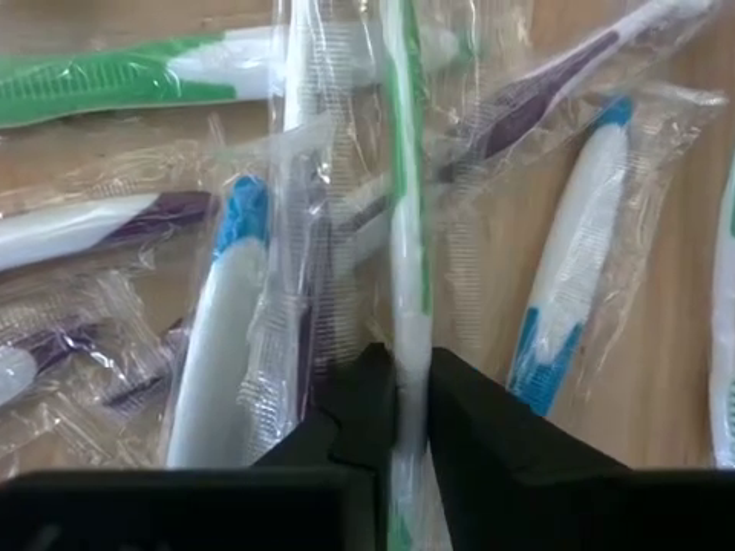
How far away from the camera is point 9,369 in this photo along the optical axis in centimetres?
9.0

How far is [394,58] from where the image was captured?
10.4 centimetres

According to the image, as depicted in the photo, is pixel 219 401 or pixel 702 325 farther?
pixel 702 325

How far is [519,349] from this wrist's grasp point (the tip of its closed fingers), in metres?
0.027

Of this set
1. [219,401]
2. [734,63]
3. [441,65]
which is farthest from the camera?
[734,63]

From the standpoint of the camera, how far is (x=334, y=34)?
10.1 cm

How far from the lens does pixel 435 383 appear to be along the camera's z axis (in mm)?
90

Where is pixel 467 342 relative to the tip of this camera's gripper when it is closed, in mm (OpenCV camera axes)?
(14, -5, 4)

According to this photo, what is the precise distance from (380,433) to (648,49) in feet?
0.394

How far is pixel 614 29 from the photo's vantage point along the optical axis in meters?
0.121

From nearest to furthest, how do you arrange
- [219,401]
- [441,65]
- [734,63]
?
[219,401]
[441,65]
[734,63]

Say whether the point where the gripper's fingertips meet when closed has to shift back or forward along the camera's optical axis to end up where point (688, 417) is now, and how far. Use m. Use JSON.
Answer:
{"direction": "forward", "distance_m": 0.021}

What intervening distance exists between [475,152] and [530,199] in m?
0.018

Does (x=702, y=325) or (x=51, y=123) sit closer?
(x=51, y=123)

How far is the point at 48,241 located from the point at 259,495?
0.253ft

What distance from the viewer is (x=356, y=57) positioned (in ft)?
0.336

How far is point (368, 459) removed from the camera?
0.060m

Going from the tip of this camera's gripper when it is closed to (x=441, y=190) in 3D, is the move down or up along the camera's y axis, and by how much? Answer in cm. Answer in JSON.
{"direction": "up", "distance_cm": 3.9}

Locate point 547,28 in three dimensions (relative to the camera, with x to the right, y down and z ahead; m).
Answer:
(0.044, -0.060, 0.121)

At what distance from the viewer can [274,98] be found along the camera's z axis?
0.325ft

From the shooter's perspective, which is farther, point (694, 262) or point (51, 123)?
point (694, 262)

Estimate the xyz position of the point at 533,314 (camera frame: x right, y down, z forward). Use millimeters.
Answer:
(38, 9, 114)

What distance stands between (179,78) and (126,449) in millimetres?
72

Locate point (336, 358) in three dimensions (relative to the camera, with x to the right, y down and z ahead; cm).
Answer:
(-0.6, 1.6, 9.7)

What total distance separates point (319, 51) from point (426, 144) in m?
0.030

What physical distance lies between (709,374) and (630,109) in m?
0.072

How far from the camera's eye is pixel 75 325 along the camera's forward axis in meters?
0.093
